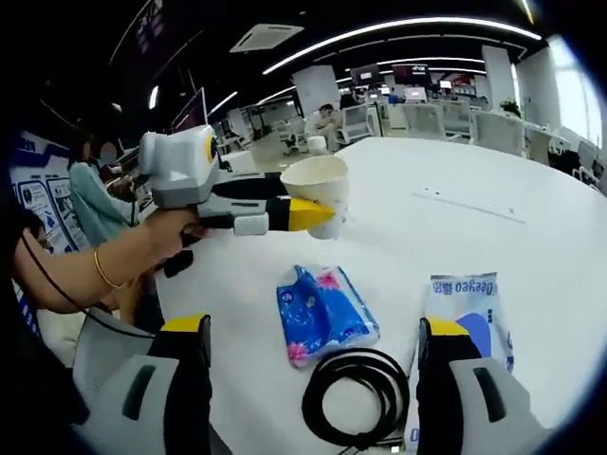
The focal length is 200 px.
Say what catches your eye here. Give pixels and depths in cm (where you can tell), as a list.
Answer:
- cup (318, 185): 18.5 cm
- white table (531, 246)
- coiled black cable (356, 398)

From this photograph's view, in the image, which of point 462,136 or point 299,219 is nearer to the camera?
point 299,219

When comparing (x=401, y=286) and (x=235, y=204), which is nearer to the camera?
(x=235, y=204)

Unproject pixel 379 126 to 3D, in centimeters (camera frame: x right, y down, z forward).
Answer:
(124.7, -192.8, 316.8)

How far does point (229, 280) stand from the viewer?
351mm

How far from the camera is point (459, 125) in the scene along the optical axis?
1.914m

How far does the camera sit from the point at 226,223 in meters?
0.171

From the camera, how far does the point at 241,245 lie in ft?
1.439

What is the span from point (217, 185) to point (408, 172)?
532 mm

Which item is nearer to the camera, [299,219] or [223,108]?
[299,219]

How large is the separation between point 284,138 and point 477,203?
466.4 cm

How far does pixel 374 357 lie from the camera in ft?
0.598

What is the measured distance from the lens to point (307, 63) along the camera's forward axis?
417.8cm

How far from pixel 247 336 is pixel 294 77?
6.155 meters

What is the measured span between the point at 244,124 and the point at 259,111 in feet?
1.930

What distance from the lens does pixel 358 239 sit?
13.97 inches

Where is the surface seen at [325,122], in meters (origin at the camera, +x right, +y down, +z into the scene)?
(0.230, -1.797, 2.959)

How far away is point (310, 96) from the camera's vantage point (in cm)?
480.1
